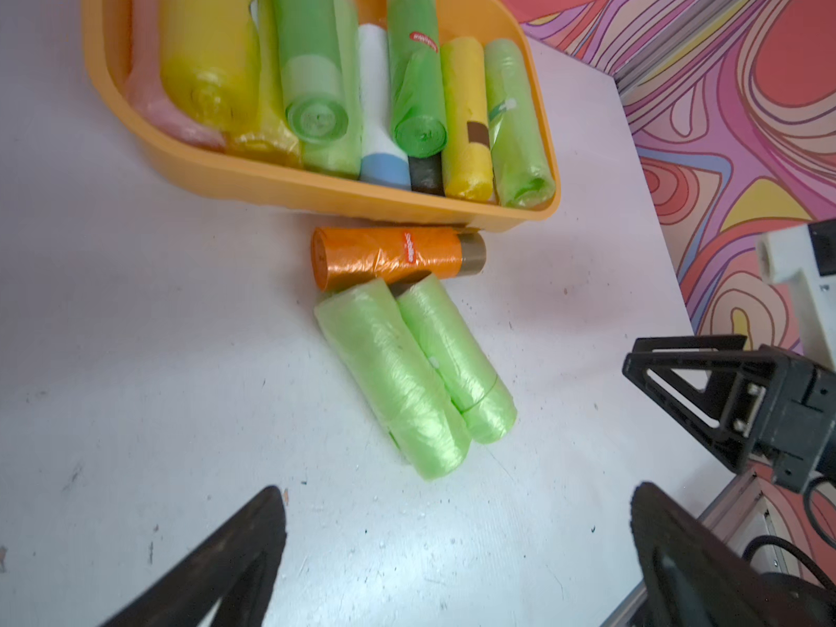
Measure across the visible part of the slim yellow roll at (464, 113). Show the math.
True span ≈ 13.8 cm
Edges: (461, 37), (469, 199)
Apparent span = √((469 − 461)² + (199 − 37)²) = 162 px
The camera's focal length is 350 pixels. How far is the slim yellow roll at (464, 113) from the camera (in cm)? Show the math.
Depth = focal length × true span ÷ apparent span = 350 × 13.8 ÷ 162 = 29.8 cm
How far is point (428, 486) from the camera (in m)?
0.28
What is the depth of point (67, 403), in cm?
18.6
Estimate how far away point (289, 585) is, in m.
0.22
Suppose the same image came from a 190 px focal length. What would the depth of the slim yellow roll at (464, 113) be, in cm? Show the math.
Depth = focal length × true span ÷ apparent span = 190 × 13.8 ÷ 162 = 16.2 cm
